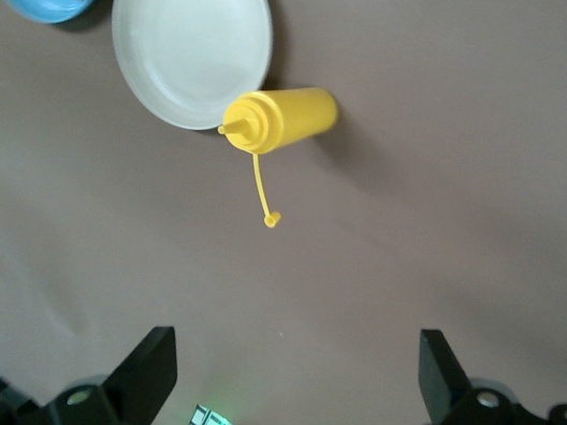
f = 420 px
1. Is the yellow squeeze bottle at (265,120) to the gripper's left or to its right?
left
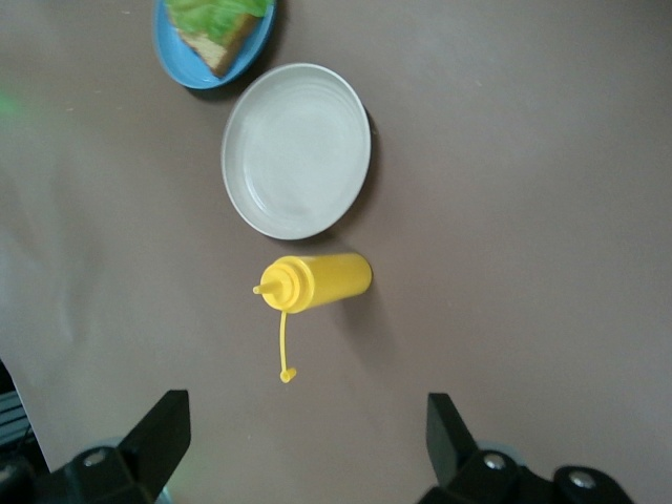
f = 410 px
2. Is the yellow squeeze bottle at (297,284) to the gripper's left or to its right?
left
